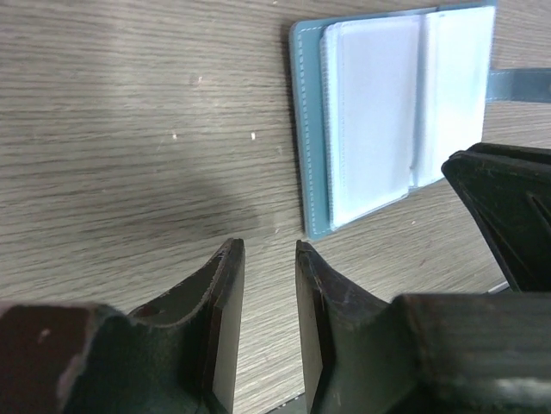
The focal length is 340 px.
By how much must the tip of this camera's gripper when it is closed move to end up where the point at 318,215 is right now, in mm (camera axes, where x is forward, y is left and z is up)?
(24, -25, 15)

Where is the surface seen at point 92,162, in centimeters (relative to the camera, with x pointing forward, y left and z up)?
(11.7, 6.4, 1.6)

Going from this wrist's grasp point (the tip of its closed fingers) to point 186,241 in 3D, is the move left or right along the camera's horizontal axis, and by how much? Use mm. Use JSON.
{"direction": "left", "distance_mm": 35}

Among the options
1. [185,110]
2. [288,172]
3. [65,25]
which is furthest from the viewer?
[288,172]

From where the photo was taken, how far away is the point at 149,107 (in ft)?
0.400

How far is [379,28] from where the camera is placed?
15.5cm

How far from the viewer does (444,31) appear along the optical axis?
0.180 meters

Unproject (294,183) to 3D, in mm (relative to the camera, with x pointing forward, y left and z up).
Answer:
(169, -9, 13)

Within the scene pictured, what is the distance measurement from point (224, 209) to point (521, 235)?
13.1cm

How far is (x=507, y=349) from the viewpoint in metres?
0.031

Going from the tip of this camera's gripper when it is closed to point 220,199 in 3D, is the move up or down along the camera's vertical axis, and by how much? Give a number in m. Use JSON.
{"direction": "up", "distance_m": 0.022}

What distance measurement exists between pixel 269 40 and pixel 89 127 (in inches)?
3.06

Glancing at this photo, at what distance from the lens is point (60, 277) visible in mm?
123

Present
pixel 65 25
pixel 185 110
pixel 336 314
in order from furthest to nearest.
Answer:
pixel 185 110, pixel 65 25, pixel 336 314

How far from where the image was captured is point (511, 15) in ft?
0.743

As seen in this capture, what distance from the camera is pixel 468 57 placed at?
19.7 centimetres

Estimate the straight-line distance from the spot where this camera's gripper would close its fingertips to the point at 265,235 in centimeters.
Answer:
2.0

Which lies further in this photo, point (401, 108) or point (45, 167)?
point (401, 108)

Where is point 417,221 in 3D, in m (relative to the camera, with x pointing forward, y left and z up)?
(0.239, -0.100, -0.009)

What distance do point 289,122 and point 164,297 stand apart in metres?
0.101

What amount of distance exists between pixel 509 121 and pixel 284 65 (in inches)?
8.66

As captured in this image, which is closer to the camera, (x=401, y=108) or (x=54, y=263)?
(x=54, y=263)

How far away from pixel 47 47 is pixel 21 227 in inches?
2.28

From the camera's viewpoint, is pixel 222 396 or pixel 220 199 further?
pixel 220 199

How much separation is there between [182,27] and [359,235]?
147 mm

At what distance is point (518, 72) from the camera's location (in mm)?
212

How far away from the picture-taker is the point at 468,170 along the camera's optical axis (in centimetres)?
15.4
